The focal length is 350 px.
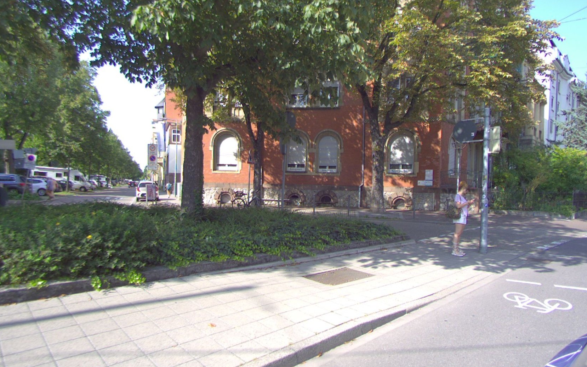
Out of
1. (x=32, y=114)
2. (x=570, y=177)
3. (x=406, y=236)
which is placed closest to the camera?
(x=406, y=236)

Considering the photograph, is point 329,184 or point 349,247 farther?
point 329,184

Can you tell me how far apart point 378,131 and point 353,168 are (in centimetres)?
415

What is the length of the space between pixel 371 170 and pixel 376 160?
10.7 feet

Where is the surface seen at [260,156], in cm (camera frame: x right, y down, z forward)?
(-185, -145, 1942)

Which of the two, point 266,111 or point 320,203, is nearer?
point 266,111

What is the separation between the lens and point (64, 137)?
33.4 m

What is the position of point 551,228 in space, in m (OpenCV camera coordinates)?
(9.87, 1.66, 13.96)

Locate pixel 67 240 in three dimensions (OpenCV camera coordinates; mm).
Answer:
(-2837, 686, 4256)

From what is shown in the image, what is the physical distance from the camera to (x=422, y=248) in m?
8.87

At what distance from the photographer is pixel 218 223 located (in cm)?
789

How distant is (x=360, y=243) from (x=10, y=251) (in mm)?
6522

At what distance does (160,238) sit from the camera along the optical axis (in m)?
5.23

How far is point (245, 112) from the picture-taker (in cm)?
859

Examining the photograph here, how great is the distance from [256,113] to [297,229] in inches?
99.1

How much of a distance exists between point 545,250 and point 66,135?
1619 inches

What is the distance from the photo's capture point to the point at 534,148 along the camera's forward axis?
29.4 metres

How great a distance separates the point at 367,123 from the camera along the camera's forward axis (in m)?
21.9

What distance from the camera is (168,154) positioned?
151ft

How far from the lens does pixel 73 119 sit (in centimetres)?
3329

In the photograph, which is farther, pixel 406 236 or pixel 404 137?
pixel 404 137

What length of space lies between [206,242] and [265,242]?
110 cm

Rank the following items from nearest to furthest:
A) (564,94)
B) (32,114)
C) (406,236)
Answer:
(406,236) < (32,114) < (564,94)
